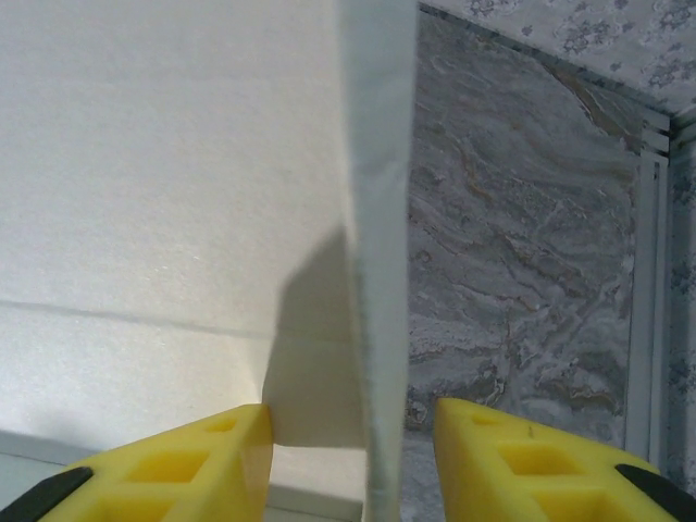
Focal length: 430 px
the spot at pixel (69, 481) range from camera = 0.06 meters
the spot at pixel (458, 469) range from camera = 0.08 meters
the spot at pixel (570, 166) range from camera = 0.46 meters
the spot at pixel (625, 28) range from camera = 0.44 meters
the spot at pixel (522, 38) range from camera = 0.47 meters
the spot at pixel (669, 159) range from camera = 0.52 meters
